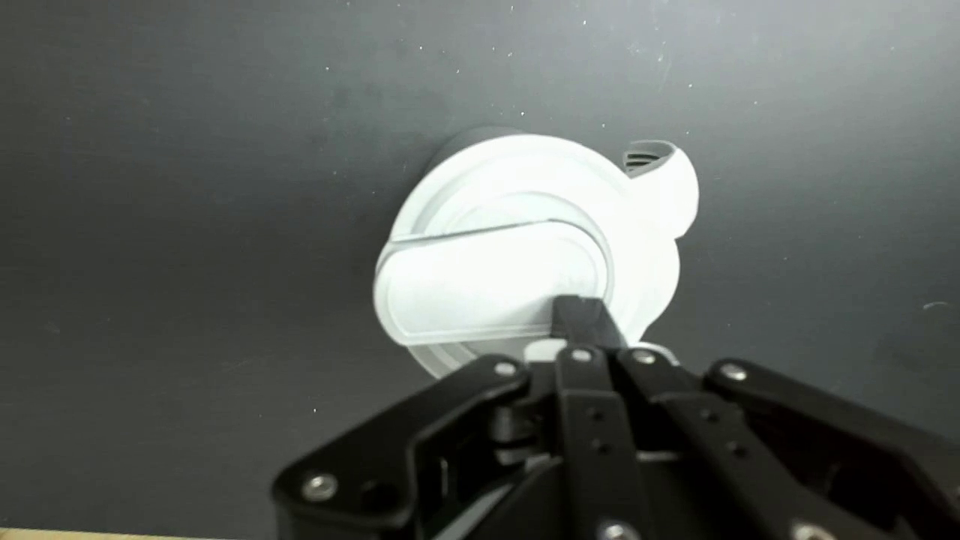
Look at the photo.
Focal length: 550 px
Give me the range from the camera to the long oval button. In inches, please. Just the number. 6.7
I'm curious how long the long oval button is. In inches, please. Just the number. 2.9
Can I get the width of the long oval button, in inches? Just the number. 1.4
